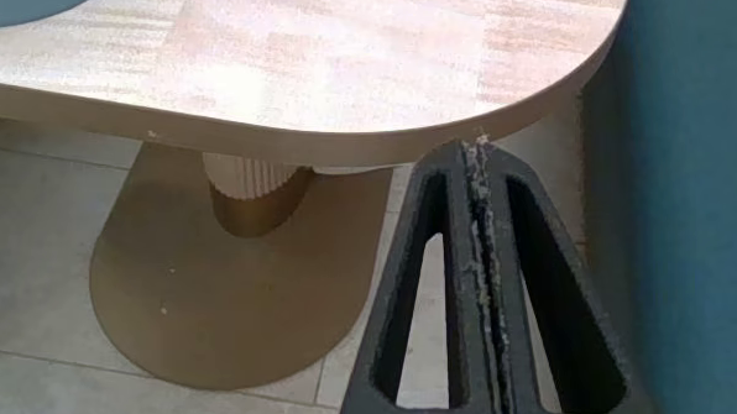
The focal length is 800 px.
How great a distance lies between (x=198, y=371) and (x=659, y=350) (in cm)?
60.0

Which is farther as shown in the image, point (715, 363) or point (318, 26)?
point (715, 363)

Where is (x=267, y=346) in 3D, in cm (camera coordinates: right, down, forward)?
(-12.9, 17.8, 102.1)

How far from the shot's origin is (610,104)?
0.843 metres

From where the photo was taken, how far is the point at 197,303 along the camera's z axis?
105.7 centimetres

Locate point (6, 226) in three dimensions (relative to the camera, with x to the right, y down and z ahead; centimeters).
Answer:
(-50.3, 2.8, 112.2)

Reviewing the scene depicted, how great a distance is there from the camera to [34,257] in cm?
109.1

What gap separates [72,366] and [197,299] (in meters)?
0.172

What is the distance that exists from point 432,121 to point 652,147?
46.1 cm

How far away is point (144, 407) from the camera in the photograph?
0.967 m

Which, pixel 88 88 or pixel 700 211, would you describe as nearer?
pixel 88 88

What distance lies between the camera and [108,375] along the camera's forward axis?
38.98 inches

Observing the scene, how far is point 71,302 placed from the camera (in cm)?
105.3

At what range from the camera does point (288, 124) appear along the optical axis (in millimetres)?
309

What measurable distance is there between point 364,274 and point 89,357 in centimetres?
36.7

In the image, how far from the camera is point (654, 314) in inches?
24.13

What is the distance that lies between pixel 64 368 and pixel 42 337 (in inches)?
2.23

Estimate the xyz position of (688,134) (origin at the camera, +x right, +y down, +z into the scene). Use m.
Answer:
(0.285, -0.065, 0.704)

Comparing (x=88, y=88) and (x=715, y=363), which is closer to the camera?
(x=88, y=88)

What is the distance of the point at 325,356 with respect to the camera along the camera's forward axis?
1015 mm

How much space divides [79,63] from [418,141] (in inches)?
5.56
